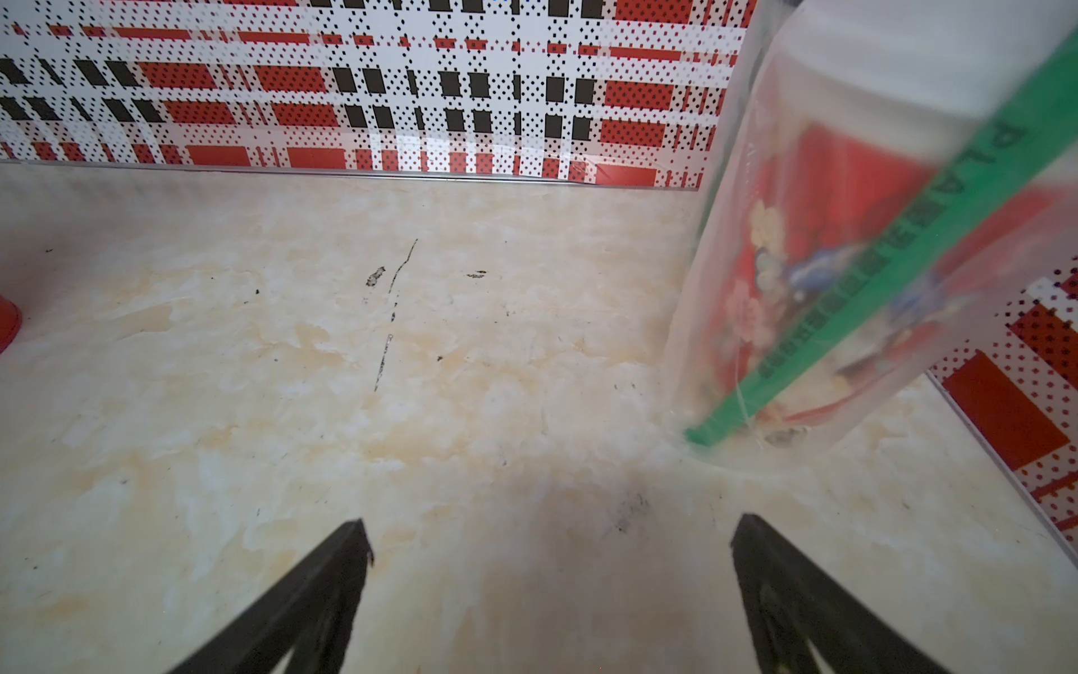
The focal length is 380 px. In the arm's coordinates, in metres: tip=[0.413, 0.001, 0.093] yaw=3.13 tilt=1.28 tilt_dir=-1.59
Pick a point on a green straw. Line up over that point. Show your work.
Green straw: pixel (952, 202)
Where the gripper would land: (536, 627)
Error right in the image ≈ 0.085 m
Error up in the image ≈ 0.043 m
Image right, in the arm's axes = (cos(yaw), sin(yaw)) = (cos(3.13), sin(3.13)) = (-1.000, 0.012)
Image up, in the arm's axes = (-sin(yaw), cos(yaw)) = (-0.012, -1.000)
Move = error right × image right + error up × image up = 0.085 × (-1.000, 0.012) + 0.043 × (-0.012, -1.000) = (-0.086, -0.042) m
Target = tip + move = (0.413, 0.001) + (-0.086, -0.042) = (0.327, -0.041) m
Length of the move = √((-0.086)² + (-0.042)²) = 0.096 m
Already lined up (within 0.02 m)? 0.096 ≥ 0.02, so no
